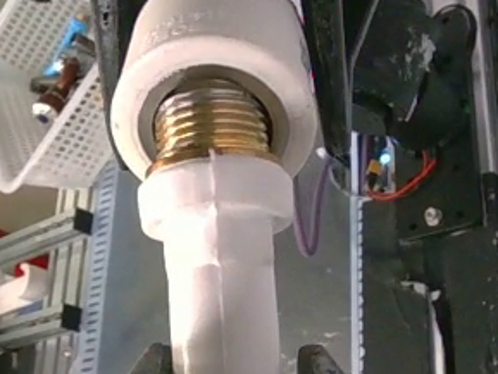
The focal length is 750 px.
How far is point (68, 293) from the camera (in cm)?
90.4
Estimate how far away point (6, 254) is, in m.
1.010
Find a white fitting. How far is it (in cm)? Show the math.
Position in the image: (216, 30)
Endpoints: (123, 71), (309, 67)
Size in the image = sqrt((309 - 123)^2 + (71 - 67)^2) = 186 px
Real size ≈ 3.3 cm
Distance from the camera = focal length * real size / size in the image = 750 * 3.3 / 186 = 13.3 cm
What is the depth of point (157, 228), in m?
0.126
